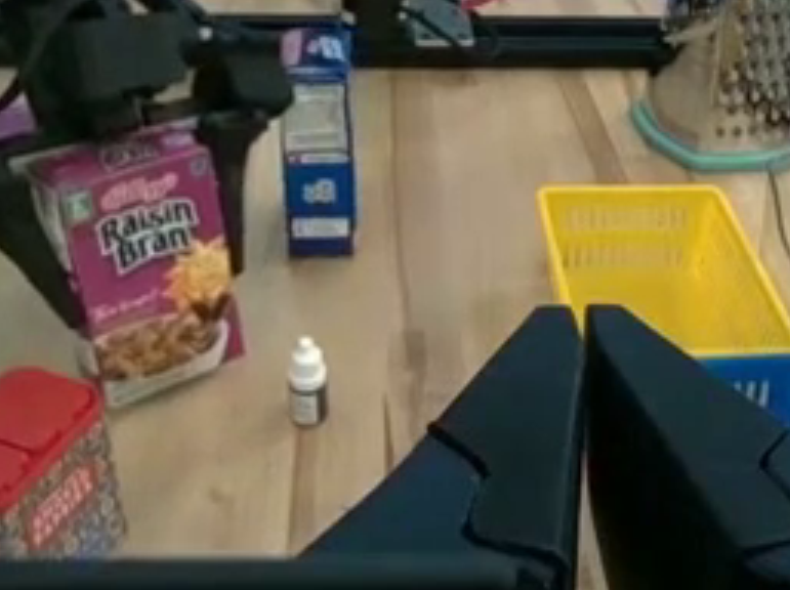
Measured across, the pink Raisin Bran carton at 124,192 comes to 73 millimeters.
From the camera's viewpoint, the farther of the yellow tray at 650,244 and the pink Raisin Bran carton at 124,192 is the yellow tray.
